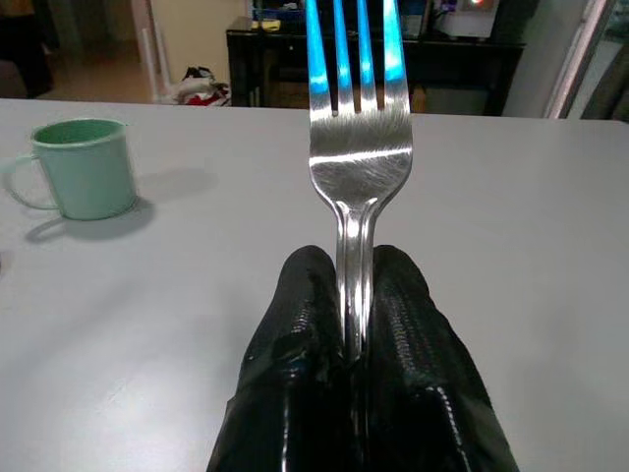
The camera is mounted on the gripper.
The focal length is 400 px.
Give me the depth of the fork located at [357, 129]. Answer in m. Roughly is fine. Somewhere near 0.11 metres.
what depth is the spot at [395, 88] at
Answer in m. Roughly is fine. Around 0.11 metres.
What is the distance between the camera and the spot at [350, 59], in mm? The camera is 126 millimetres from the spot at [350, 59].
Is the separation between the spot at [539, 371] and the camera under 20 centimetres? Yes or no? No
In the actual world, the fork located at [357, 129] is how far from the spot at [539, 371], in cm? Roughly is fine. Somewhere around 23 centimetres.
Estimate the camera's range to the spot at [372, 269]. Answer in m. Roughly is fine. The spot at [372, 269] sits about 0.09 metres away.
